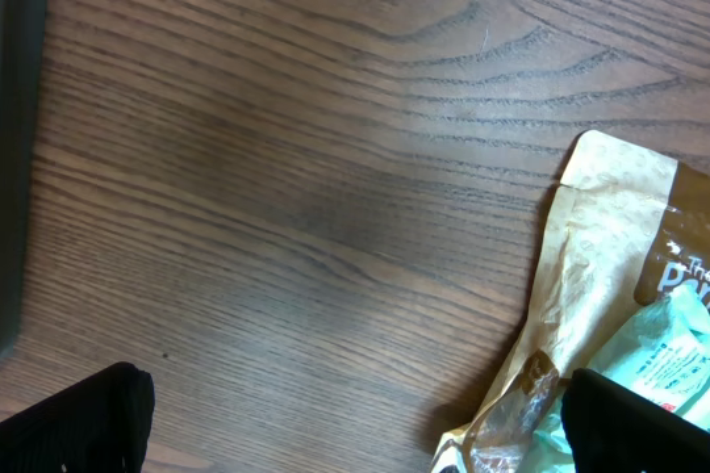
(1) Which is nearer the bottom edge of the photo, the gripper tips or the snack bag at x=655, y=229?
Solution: The gripper tips are closer to the bottom edge than the snack bag at x=655, y=229.
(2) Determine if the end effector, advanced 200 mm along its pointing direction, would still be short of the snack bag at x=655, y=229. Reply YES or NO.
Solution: NO
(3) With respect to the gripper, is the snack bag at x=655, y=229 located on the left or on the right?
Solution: From what I can see, right.
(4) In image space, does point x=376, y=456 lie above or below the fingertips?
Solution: In the picture, point x=376, y=456 is below the fingertips.
